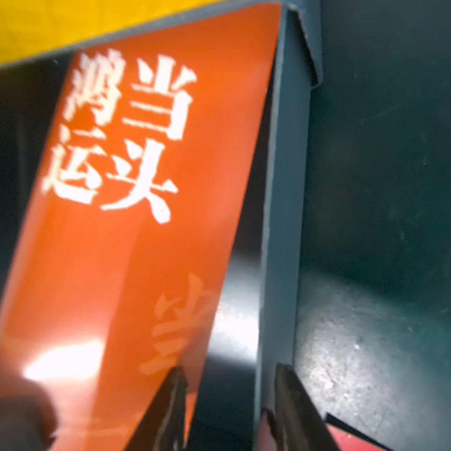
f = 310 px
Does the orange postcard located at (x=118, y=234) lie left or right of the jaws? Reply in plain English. The side of the gripper that the orange postcard located at (x=118, y=234) is on is the left.
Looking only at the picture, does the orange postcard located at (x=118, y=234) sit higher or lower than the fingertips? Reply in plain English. The orange postcard located at (x=118, y=234) is higher in the picture.
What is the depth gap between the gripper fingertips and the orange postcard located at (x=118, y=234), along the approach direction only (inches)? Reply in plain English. Looking down the gripper's axis, the fingertips are behind the orange postcard located at (x=118, y=234) by 0.5 inches.
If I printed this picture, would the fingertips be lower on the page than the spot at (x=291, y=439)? No.
